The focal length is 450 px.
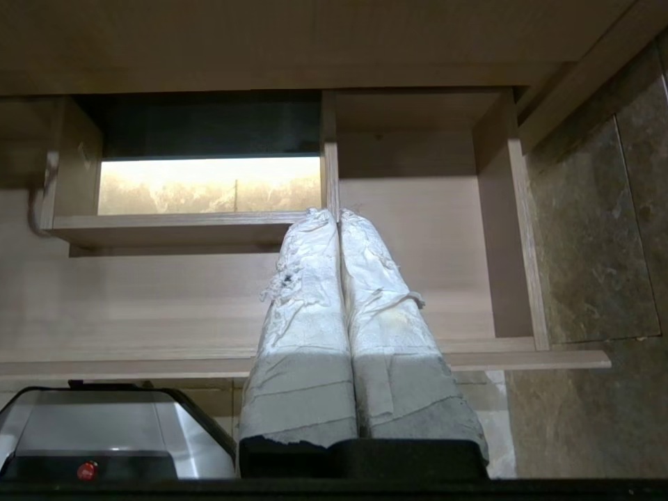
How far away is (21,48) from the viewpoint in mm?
460

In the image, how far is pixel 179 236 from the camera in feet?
2.07

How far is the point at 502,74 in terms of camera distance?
1.923 ft

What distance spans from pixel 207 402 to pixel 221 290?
32.6cm

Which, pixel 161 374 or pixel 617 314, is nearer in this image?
pixel 161 374

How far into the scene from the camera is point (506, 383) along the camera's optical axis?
0.92 meters

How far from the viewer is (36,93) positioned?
22.03 inches

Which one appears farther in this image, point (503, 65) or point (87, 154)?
point (87, 154)

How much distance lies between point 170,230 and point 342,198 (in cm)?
27.1

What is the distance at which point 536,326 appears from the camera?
593 mm

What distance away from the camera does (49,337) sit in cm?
63.9

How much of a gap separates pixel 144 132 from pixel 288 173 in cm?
26.4

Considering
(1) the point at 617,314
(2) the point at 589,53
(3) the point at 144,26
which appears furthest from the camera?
(1) the point at 617,314

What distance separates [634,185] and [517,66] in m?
0.20

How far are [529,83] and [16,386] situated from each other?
1.03 meters

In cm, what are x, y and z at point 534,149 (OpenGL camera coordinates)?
(33.1, 16.7, -77.8)

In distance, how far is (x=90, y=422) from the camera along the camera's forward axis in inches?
24.79

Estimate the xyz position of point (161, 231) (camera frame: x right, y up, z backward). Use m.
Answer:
(-0.237, 0.027, -0.605)

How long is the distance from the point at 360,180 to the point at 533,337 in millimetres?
337

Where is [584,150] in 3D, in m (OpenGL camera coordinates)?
(0.348, 0.139, -0.658)

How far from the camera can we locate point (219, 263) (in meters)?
0.68

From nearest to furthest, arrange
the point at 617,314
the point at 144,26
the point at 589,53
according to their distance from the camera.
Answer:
the point at 144,26 < the point at 589,53 < the point at 617,314

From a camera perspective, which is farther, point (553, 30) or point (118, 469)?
point (118, 469)
